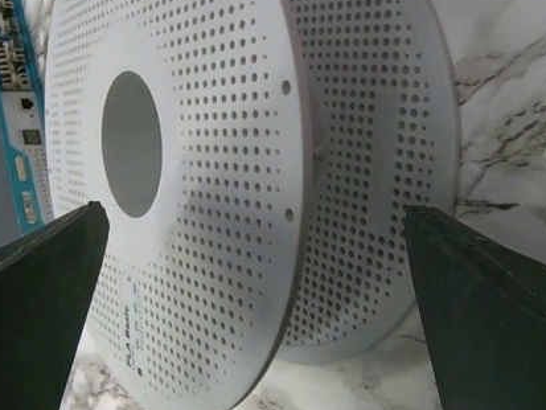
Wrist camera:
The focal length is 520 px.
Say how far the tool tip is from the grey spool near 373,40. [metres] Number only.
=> 0.080
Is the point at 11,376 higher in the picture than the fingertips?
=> no
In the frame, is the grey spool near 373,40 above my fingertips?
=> yes
